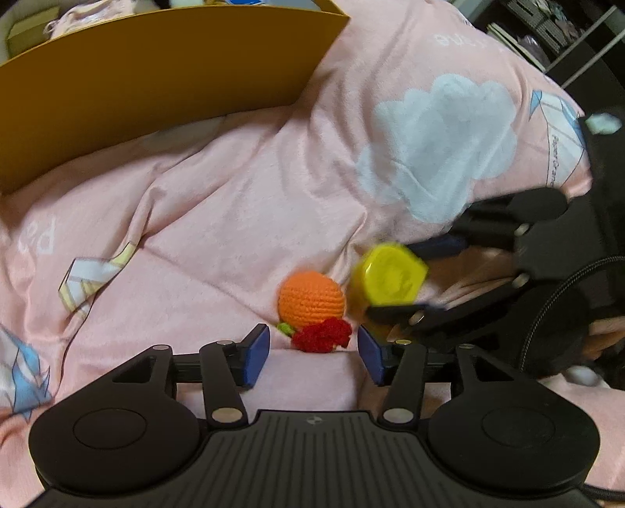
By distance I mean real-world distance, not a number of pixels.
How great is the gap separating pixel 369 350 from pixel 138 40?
20.5 cm

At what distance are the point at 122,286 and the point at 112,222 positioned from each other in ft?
0.135

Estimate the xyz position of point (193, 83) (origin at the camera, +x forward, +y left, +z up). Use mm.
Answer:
(170, 87, 130)

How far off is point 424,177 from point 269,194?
12.2 cm

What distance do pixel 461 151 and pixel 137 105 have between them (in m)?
0.249

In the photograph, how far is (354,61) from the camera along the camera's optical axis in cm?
21.0

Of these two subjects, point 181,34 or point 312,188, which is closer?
point 181,34

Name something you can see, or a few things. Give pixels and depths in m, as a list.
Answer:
- yellow-brown cardboard box (156,82): 0.148 m
- pink blanket (242,195): 0.193 m
- orange crocheted ball (311,299): 0.178 m

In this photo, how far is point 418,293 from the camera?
0.214 meters

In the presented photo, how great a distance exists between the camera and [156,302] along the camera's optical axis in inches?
6.11

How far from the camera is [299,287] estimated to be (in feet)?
0.605

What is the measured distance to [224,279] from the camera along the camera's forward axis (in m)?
0.183

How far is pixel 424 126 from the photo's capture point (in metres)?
0.201

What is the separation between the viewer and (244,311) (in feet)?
0.581

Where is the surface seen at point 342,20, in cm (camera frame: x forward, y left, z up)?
(16.9, -2.2, 18.8)

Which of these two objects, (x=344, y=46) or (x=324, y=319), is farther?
(x=344, y=46)

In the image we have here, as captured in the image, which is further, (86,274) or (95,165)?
(95,165)

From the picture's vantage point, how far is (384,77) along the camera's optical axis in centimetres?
20.2
